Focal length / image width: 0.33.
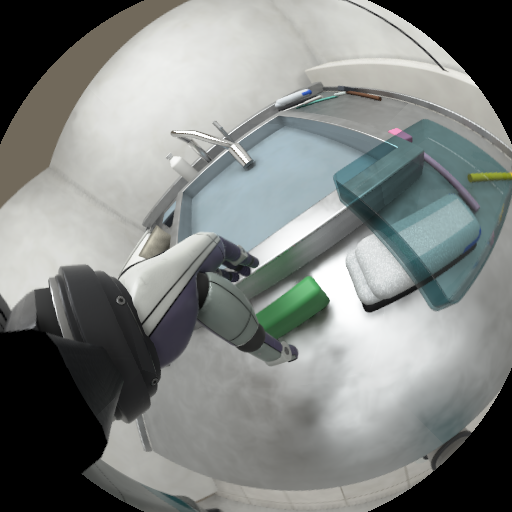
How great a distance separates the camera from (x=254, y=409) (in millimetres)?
229

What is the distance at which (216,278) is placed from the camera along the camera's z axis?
8.5 centimetres

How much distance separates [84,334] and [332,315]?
0.957 ft

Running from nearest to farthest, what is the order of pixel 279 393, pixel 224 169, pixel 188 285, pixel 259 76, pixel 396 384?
pixel 188 285 → pixel 396 384 → pixel 279 393 → pixel 224 169 → pixel 259 76

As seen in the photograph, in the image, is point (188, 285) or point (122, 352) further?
point (188, 285)

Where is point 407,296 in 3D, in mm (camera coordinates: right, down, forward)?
(238, 64, 183)

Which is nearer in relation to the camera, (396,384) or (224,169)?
(396,384)

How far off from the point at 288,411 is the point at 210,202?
28.33 inches

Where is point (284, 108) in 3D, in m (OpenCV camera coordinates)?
(0.172, -0.888, 0.729)

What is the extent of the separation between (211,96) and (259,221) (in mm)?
1874

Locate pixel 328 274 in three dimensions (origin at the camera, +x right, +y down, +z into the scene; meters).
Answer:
(0.130, 0.033, 0.282)

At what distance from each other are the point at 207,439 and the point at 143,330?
0.476m

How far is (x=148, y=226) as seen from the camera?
1.160 meters

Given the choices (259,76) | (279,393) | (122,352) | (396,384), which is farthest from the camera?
(259,76)

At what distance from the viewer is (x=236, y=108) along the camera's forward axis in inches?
54.47

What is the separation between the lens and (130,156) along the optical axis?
1.357 m

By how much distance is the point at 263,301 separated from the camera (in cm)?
33.4

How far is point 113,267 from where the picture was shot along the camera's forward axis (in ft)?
4.694

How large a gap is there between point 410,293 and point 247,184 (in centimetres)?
56.1

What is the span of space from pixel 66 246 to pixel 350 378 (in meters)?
2.245

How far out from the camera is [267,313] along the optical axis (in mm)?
218

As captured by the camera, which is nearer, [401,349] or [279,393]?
[401,349]

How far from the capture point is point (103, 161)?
3.982 ft
